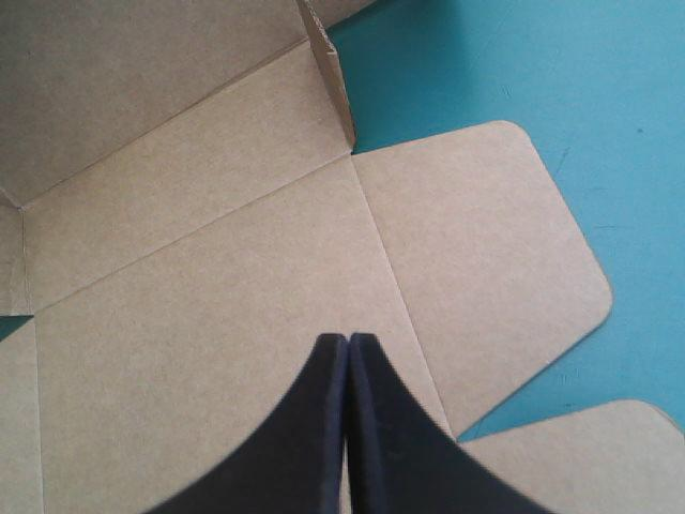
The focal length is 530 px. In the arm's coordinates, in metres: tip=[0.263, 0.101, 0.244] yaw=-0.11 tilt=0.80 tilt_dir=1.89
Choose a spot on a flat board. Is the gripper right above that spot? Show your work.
Flat board: pixel (194, 214)
Where the gripper would land: (469, 402)
Offset right in the image: about -0.184 m
Offset up in the image: about 0.126 m
Image right, in the arm's axes = (cos(yaw), sin(yaw)) = (cos(-0.11), sin(-0.11)) = (0.994, -0.110)
Image up, in the arm's axes = (-sin(yaw), cos(yaw)) = (0.110, 0.994)
Move = offset right * image right + offset up * image up = -0.184 * (0.994, -0.110) + 0.126 * (0.110, 0.994) = (-0.169, 0.145) m
Target = tip + move = (0.263, 0.101) + (-0.169, 0.145) = (0.094, 0.246) m
Distance to move = sqrt((-0.169)^2 + 0.145^2) = 0.223 m
Lined up (within 0.02 m)? 0.223 >= 0.02, so no
